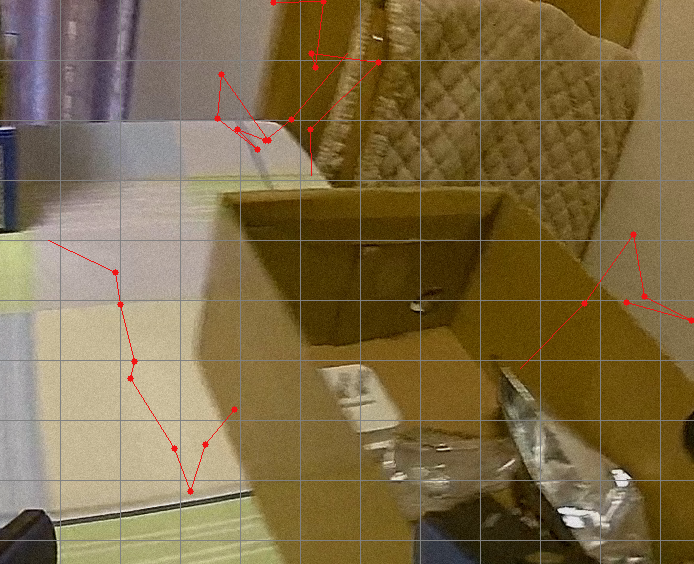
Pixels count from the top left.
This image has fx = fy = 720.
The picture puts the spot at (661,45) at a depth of 864 millimetres.
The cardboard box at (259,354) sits 360 millimetres from the camera.
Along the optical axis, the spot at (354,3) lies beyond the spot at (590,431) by 290 millimetres.
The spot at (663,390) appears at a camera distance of 388 millimetres.
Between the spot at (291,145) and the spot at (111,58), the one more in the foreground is the spot at (291,145).
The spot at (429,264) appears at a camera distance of 505 millimetres.
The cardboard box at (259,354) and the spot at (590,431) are 227 millimetres apart.
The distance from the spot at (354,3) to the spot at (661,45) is 434 millimetres.
